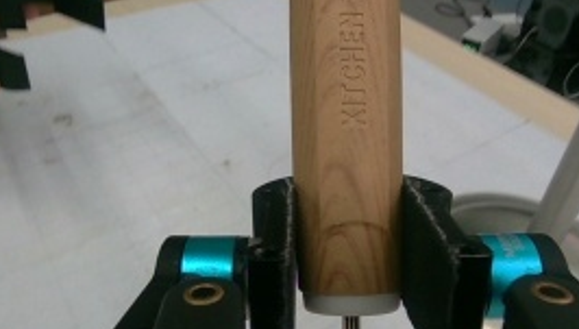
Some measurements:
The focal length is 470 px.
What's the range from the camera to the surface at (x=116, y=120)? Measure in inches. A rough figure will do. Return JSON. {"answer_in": 16}
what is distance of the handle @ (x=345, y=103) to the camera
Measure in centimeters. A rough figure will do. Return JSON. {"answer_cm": 9}
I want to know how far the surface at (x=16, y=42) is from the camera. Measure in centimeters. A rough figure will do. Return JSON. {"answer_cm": 52}
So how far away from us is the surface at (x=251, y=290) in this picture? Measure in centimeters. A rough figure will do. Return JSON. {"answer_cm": 7}
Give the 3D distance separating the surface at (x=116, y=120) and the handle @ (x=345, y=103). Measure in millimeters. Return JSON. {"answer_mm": 361}
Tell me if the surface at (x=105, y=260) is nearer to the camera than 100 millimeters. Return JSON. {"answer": false}
